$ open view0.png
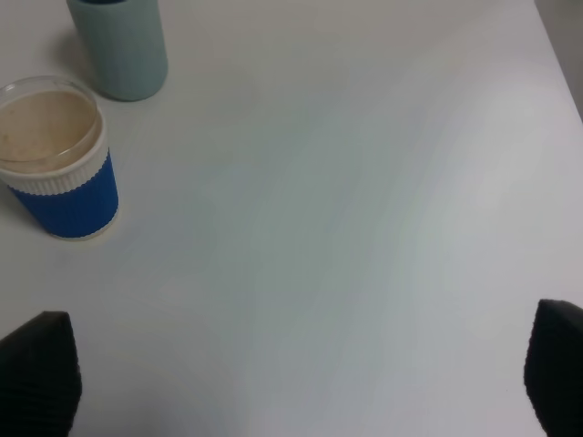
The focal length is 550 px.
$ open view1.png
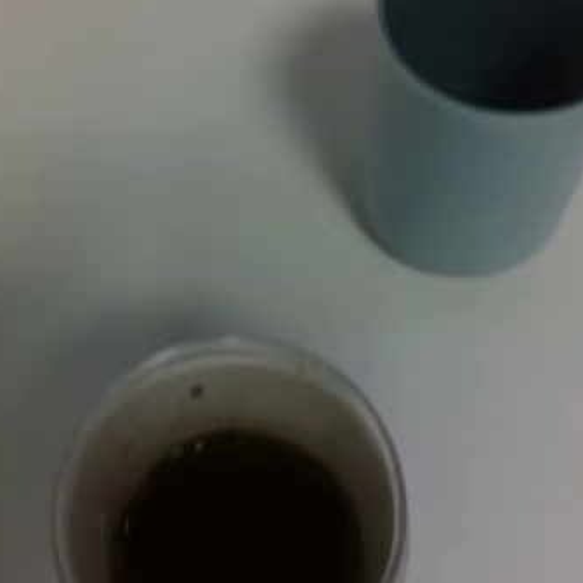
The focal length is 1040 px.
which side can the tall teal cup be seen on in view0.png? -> left
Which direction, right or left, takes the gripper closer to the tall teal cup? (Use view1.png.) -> right
